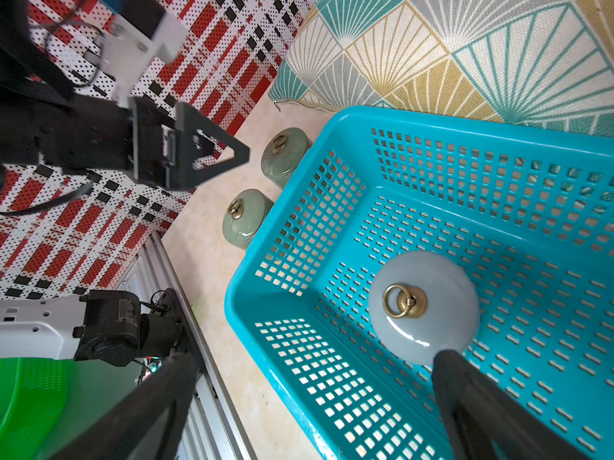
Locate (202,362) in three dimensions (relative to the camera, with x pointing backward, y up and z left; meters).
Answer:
(-0.415, -0.198, 0.167)

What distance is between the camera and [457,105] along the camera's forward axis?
225 mm

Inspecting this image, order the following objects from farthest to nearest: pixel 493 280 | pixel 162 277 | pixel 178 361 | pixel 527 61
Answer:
pixel 162 277
pixel 493 280
pixel 527 61
pixel 178 361

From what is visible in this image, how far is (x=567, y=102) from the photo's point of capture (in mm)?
173

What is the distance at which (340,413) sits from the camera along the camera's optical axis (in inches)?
8.10

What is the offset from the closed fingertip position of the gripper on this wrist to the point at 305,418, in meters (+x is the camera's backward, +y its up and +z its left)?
(-0.098, -0.081, 0.003)

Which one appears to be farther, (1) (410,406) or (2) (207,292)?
(2) (207,292)

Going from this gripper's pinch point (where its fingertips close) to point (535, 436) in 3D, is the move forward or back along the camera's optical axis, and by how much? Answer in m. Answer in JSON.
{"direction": "back", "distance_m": 0.038}

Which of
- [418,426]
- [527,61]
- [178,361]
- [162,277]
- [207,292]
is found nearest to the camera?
[178,361]

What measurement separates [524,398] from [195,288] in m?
0.489

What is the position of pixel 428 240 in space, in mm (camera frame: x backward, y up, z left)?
(-299, -11, -141)

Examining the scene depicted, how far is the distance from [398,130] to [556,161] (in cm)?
12.7

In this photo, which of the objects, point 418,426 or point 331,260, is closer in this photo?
point 418,426

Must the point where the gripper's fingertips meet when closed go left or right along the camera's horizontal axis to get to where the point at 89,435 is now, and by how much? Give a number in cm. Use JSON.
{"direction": "left", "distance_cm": 5.1}

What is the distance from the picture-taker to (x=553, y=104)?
0.582 ft

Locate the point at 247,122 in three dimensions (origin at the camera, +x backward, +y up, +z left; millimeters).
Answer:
(-627, 246, 145)

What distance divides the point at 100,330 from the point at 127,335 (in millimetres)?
32

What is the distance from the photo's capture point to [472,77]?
0.681 ft

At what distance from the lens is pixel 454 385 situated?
0.083m

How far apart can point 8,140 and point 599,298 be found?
45.8 centimetres

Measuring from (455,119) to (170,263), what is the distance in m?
0.585

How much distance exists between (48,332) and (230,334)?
0.715 feet

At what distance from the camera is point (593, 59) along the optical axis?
0.165 meters

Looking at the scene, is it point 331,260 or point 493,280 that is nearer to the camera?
point 493,280

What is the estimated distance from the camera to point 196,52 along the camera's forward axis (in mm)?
571

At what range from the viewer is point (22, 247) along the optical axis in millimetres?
543

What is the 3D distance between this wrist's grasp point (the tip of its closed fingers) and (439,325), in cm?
12.9
